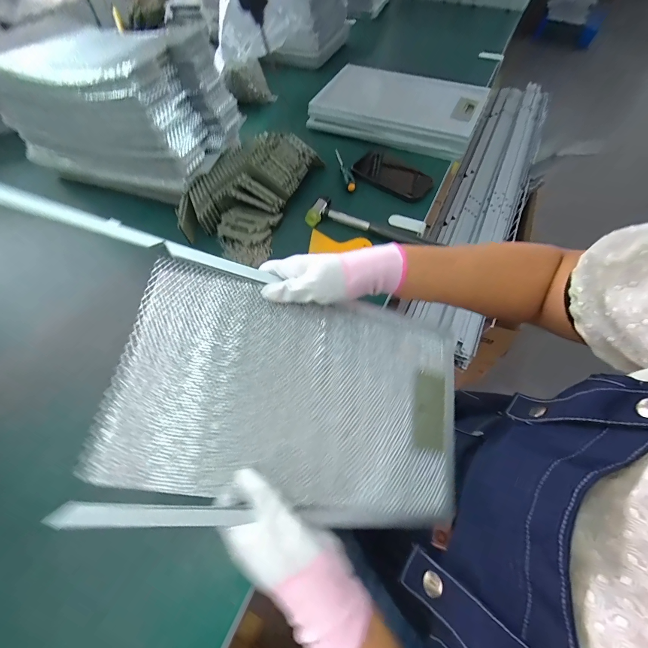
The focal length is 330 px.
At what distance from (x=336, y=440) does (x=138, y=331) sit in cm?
20.9

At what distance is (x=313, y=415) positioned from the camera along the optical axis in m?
0.322

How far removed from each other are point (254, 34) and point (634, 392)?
0.919 m

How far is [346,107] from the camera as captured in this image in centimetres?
99.3

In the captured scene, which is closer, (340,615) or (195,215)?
(340,615)

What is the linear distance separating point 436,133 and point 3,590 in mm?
939

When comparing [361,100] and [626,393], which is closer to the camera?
[626,393]

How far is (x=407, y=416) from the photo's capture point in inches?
14.00

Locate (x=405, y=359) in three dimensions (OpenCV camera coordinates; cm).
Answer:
(9.1, 4.0, 37.0)

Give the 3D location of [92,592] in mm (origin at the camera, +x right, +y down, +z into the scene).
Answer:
(-284, 330, 405)

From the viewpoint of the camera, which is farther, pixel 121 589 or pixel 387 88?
pixel 387 88

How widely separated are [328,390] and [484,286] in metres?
0.197

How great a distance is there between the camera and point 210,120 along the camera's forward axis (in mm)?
598

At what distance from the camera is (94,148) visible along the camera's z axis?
0.564 meters

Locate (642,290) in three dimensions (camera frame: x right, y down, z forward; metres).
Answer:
(0.249, -0.026, 0.258)

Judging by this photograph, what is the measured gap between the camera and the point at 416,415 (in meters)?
0.359

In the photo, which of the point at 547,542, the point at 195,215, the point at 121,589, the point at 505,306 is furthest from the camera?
the point at 195,215

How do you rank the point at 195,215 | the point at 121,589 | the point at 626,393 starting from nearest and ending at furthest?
the point at 626,393 → the point at 121,589 → the point at 195,215

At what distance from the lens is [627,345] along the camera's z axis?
0.271 m

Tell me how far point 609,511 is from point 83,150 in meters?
0.816

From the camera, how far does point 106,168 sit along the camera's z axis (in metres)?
0.583

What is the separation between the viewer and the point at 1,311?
0.516 metres

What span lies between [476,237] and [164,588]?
956 millimetres
